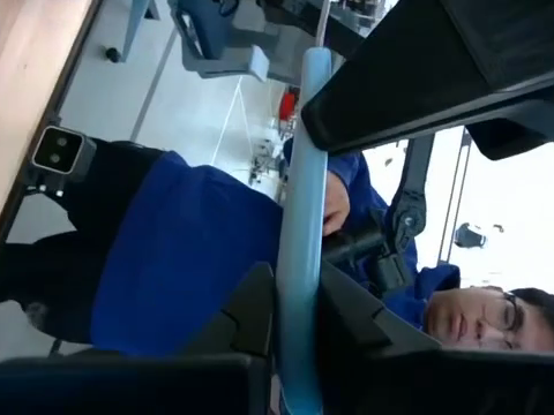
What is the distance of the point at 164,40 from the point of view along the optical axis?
2.250 metres

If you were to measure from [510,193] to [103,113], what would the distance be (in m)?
3.067

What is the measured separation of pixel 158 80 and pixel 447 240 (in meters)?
2.594

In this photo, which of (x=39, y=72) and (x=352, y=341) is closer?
(x=352, y=341)

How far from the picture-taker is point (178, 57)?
2511mm

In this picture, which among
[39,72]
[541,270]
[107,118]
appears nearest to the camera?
[39,72]

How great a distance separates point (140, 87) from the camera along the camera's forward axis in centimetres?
211.5

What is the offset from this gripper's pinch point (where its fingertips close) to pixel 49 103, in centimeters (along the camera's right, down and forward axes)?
(-23.4, -12.6, 25.3)

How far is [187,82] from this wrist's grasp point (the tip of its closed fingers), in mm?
2917

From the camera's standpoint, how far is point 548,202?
303.8 centimetres

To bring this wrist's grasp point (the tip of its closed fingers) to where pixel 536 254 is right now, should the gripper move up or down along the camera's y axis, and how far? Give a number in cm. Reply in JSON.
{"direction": "down", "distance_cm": 34.5}

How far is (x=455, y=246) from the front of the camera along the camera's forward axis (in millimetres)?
3202

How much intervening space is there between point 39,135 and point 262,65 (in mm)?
1304

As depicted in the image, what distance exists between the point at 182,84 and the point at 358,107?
9.324ft

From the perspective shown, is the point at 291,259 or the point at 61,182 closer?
the point at 291,259

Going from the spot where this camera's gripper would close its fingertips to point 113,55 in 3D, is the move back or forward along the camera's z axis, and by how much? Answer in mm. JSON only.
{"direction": "forward", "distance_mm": 1660}

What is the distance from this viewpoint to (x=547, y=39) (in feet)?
0.250

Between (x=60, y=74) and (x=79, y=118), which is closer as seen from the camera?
(x=60, y=74)

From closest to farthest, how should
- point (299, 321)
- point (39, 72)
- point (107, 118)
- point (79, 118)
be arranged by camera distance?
point (299, 321), point (39, 72), point (79, 118), point (107, 118)

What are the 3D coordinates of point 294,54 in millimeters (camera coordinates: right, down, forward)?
(79, -711, 1751)

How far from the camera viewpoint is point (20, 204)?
14.16 inches

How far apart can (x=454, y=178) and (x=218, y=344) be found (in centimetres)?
357.7

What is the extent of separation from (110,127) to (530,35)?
2.109 metres

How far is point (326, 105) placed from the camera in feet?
0.294

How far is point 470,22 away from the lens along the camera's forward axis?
0.257 ft

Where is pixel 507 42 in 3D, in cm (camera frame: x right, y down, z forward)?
(4.6, -3.3, 7.7)

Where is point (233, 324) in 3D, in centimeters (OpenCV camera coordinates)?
(-0.8, 2.1, 6.7)
